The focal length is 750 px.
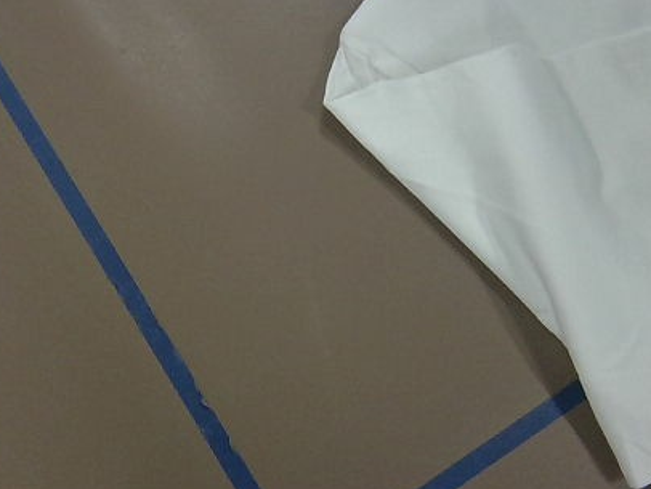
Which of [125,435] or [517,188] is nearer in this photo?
[125,435]

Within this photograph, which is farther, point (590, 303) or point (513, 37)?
point (513, 37)

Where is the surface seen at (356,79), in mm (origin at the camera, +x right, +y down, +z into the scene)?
(16, -86, 390)

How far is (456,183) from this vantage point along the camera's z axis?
0.39 m

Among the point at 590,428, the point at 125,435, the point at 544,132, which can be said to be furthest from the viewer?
the point at 544,132

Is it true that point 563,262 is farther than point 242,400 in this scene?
Yes

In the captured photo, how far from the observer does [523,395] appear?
370 mm

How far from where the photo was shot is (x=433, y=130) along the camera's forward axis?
389 mm

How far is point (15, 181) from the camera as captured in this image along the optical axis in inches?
14.28

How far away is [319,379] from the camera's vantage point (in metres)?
0.36

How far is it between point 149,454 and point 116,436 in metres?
0.02

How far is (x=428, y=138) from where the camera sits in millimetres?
388

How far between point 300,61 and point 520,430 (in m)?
0.21

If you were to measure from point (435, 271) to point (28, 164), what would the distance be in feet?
0.69

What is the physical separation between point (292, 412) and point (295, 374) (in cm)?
1.8

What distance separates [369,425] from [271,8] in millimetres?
221

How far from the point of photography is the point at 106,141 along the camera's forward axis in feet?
1.22

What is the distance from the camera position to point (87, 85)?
376mm

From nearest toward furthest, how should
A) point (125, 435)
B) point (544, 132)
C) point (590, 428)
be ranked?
point (125, 435)
point (590, 428)
point (544, 132)

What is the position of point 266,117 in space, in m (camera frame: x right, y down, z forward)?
(-0.030, -0.066, 0.384)

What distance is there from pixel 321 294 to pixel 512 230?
10.0 cm

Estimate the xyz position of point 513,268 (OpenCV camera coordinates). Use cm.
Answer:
(9.2, 1.2, 37.7)

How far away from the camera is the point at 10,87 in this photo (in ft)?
1.22
